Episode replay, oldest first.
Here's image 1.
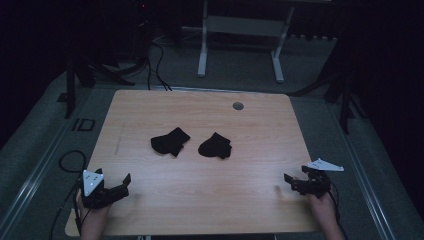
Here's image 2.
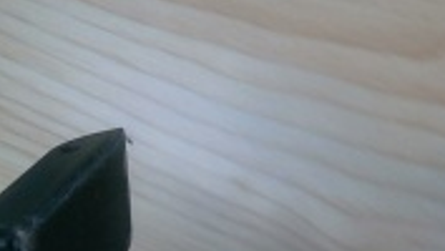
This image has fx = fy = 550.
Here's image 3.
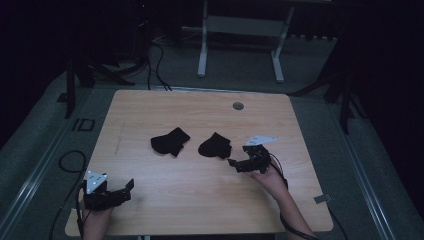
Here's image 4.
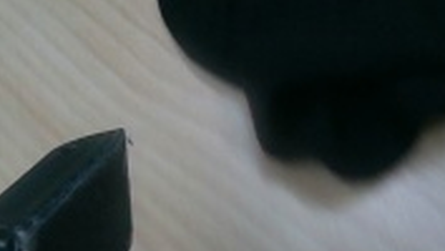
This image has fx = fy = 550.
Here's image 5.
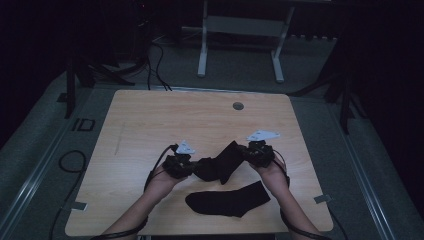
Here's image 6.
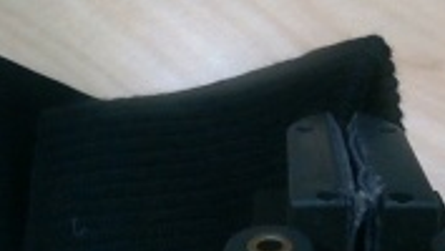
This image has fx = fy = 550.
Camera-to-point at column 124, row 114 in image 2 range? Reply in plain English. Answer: Close to 16.2 centimetres.
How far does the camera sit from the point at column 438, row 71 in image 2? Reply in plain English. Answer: Somewhere near 15.4 centimetres.
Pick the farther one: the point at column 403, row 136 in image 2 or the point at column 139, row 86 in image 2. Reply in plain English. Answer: The point at column 139, row 86 in image 2 is farther.
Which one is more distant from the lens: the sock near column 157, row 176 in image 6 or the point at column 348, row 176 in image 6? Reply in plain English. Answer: The sock near column 157, row 176 in image 6 is further.
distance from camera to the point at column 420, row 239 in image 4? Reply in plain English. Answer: That's 14.4 centimetres.
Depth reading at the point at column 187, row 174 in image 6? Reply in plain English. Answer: It's 16.0 centimetres away.
